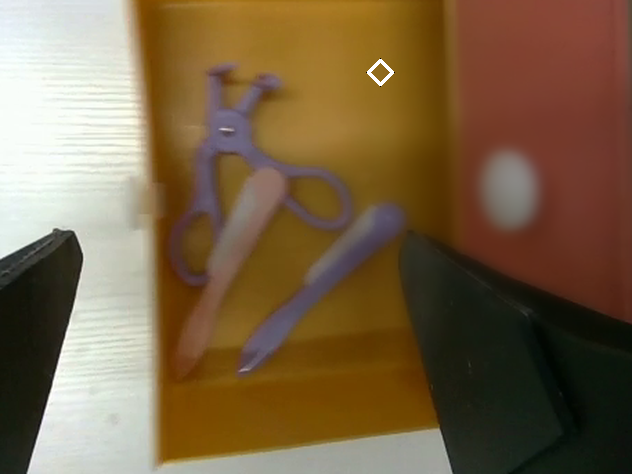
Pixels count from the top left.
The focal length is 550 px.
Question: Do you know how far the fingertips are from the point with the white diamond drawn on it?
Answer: Approximately 14.2 cm.

